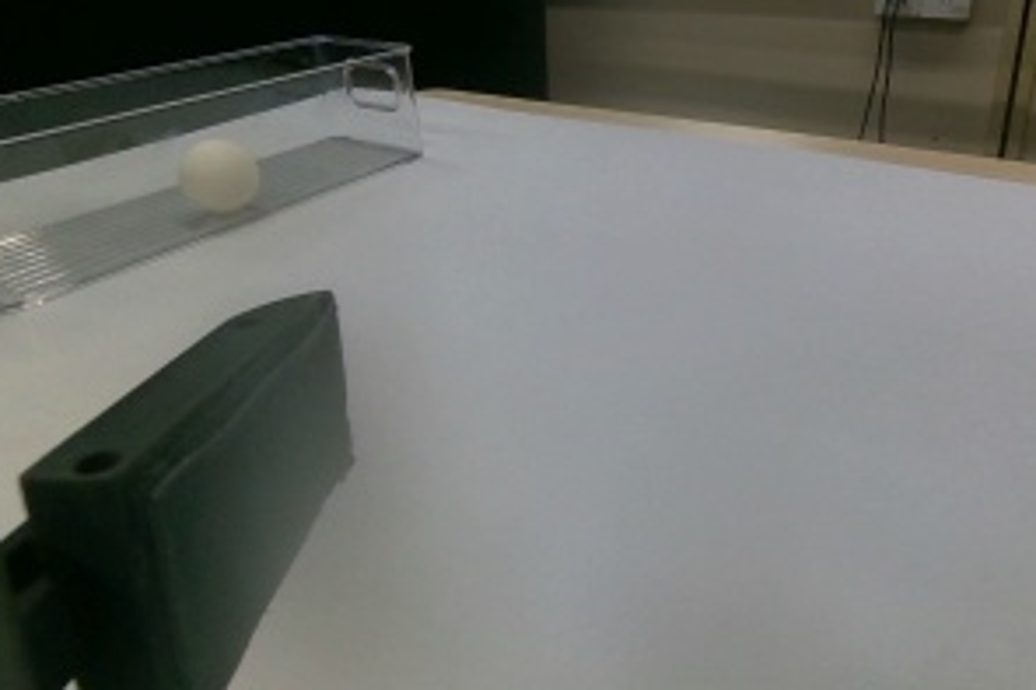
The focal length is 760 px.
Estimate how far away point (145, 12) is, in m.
0.87
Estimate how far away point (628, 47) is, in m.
1.81
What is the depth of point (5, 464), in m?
0.24
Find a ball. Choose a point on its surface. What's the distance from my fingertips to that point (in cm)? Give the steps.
Where the fingertips would meet: at (692, 313), depth: about 11.2 cm
Ball: at (218, 166), depth: about 39.5 cm
Ahead = object depth - fingertip depth = 39.5 - 11.2 = 28.3 cm
Right of the fingertips: about -22.4 cm
Down from the fingertips: about -6.0 cm
Distance = sqrt(ahead^2 + right^2 + down^2) = sqrt(28.3^2 + (-22.4)^2 + (-6.0)^2) = 36.6 cm
